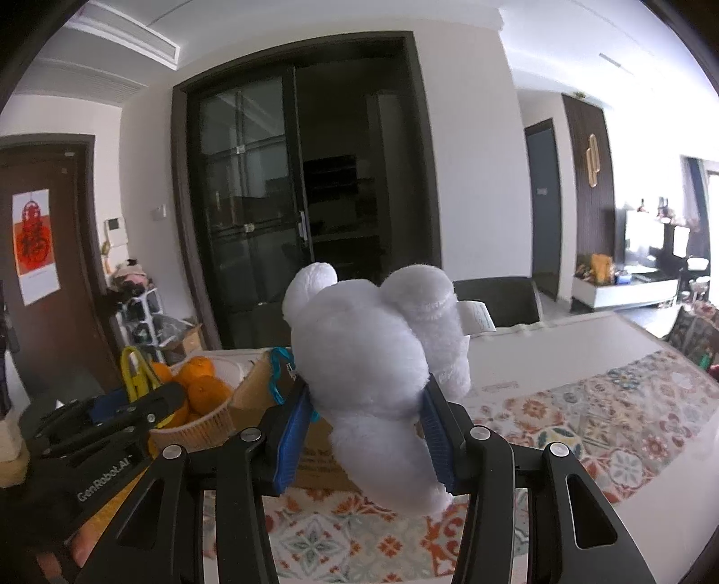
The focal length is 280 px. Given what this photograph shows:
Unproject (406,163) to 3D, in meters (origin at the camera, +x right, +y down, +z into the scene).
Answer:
(0.263, -0.889, 1.505)

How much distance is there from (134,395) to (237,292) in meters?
1.702

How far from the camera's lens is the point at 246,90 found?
1216 millimetres

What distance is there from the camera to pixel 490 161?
128.3 cm

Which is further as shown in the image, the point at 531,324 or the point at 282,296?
the point at 282,296

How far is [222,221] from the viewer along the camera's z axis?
1526 millimetres

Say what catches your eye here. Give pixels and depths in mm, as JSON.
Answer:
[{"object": "white plush toy", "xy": [373, 360], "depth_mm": 101}, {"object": "patterned runner", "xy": [583, 422], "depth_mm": 338}]

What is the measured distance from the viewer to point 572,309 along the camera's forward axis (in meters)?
2.336

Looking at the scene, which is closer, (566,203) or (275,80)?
(275,80)

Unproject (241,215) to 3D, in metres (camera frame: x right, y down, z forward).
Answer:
(-0.750, -0.578, 1.517)

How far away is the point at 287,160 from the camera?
1.401m

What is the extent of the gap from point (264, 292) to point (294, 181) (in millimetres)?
720

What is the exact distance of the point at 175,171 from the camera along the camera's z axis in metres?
1.290

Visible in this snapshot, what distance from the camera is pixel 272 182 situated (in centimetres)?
144.7

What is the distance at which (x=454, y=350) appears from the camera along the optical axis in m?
0.119

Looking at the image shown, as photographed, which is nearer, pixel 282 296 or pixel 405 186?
pixel 405 186

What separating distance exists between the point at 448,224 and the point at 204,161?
61.49 inches

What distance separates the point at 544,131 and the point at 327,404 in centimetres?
357.7
